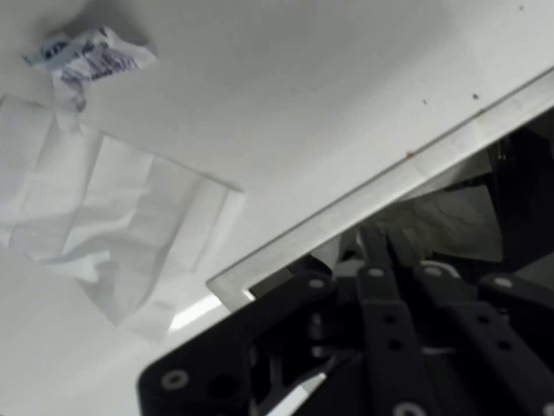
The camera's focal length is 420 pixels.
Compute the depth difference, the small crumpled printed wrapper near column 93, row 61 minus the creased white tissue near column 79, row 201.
Roughly -39 millimeters

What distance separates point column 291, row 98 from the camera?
Roughly 209 millimeters

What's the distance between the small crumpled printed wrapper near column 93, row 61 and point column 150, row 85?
Roughly 26 millimeters

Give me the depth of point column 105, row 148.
Roughly 221 millimeters

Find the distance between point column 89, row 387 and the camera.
Roughly 298 millimeters

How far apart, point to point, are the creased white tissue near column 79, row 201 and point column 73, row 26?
Roughly 87 millimeters

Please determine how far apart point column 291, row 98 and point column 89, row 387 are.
Roughly 240 millimeters

